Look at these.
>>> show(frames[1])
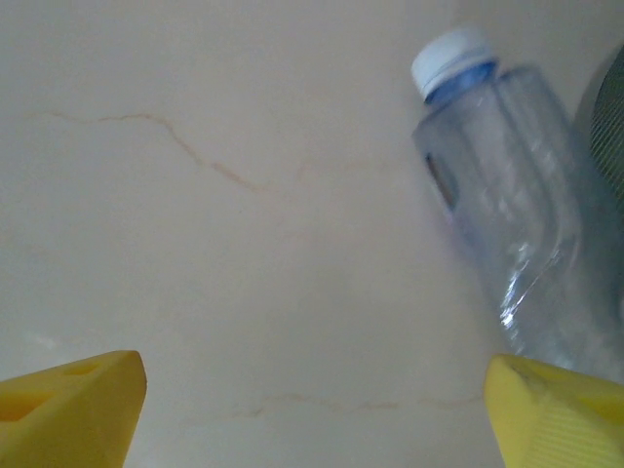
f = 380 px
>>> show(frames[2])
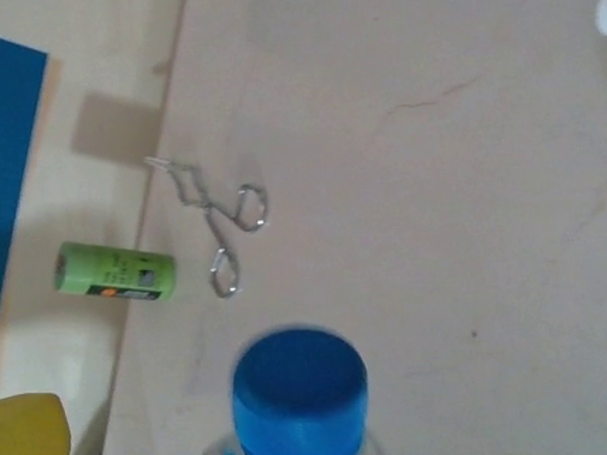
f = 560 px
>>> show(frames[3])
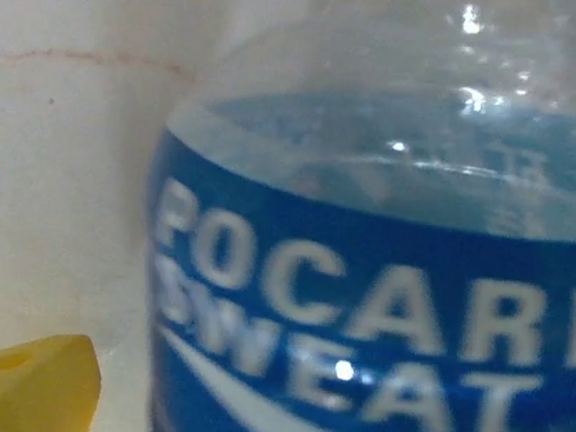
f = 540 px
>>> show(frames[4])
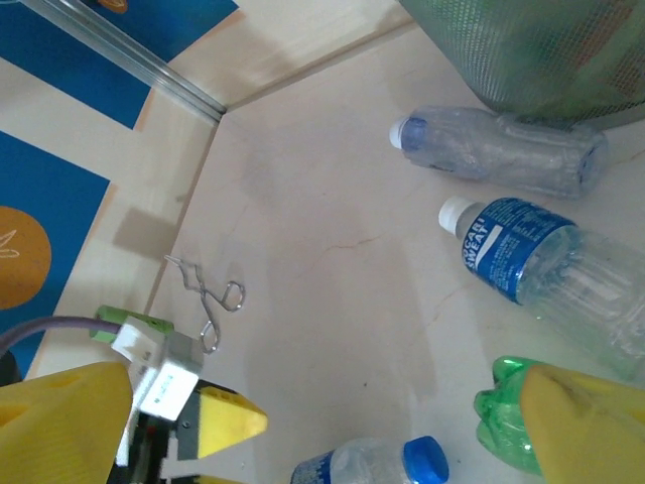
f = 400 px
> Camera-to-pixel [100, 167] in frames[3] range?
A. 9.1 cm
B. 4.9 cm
A
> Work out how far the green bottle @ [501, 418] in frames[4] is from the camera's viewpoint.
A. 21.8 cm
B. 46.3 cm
A
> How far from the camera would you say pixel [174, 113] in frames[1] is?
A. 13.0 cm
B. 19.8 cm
B
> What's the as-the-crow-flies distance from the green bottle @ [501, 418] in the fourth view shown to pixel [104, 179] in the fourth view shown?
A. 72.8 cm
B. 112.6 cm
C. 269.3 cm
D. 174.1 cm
A
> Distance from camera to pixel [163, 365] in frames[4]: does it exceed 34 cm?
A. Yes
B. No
B
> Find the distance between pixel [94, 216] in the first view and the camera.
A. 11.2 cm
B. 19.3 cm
B
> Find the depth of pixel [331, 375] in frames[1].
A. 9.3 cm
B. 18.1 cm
B
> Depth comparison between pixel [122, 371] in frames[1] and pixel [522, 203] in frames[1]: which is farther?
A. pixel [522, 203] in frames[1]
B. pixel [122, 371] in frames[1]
A
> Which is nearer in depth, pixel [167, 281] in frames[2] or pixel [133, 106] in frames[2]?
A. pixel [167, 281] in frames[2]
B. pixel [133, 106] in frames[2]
A
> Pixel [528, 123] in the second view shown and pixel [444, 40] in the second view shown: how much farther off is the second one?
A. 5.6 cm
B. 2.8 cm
A
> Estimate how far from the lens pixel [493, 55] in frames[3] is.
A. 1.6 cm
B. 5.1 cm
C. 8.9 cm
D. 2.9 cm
C
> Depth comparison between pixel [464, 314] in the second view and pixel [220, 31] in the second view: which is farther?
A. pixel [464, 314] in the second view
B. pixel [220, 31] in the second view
B
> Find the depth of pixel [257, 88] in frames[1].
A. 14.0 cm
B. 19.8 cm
B
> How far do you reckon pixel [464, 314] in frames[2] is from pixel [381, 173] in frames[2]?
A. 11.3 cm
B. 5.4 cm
A
